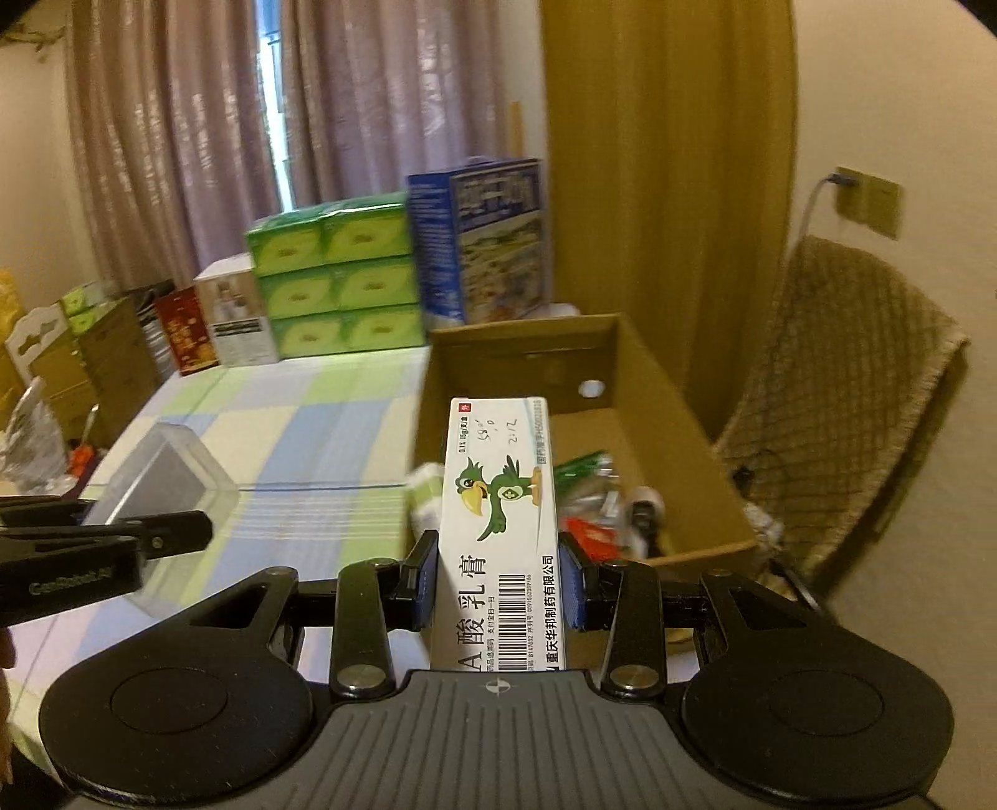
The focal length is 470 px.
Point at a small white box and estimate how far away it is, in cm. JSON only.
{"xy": [496, 620], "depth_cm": 11.9}
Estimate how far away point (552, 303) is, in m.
0.870
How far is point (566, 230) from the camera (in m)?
0.781
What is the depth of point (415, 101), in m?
1.258
